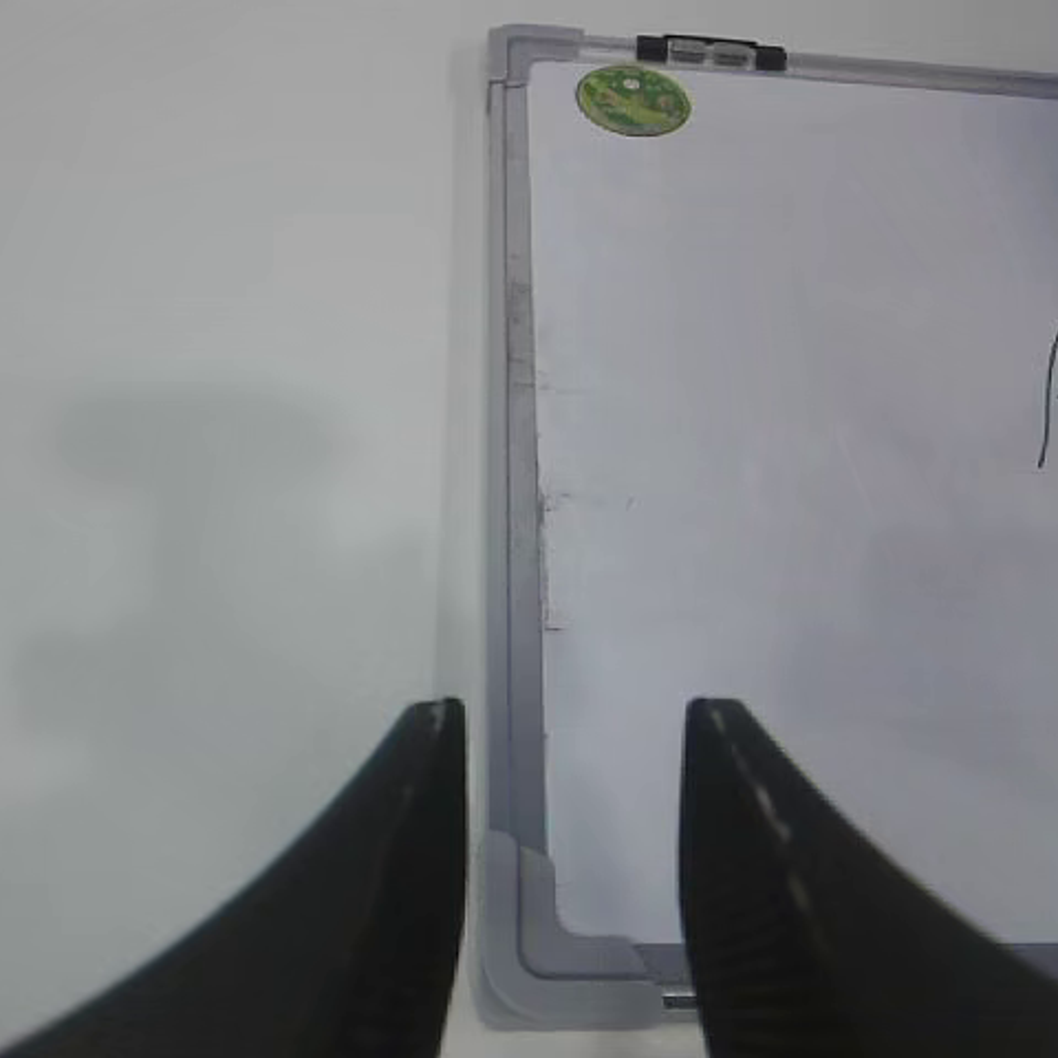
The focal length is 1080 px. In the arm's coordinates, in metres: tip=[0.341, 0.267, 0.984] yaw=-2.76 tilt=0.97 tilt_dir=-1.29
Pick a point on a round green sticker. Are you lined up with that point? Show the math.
Round green sticker: at (633, 95)
Going straight down, the gripper lands at: (451, 1021)
Offset right in the picture ≈ 0.055 m
Offset up in the picture ≈ 0.372 m
Picture right, in the arm's axes = (cos(yaw), sin(yaw)) = (cos(-2.76), sin(-2.76)) = (-0.928, -0.372)
Picture up, in the arm's axes = (-sin(yaw), cos(yaw)) = (0.372, -0.928)
Move = offset right × picture right + offset up × picture up = 0.055 × (-0.928, -0.372) + 0.372 × (0.372, -0.928) = (0.087, -0.366) m
Goal = tip + move = (0.341, 0.267) + (0.087, -0.366) = (0.428, -0.099) m
Distance to move = √(0.087² + (-0.366)²) = 0.376 m
Lined up (within 0.02 m)? 0.376 ≥ 0.02, so no
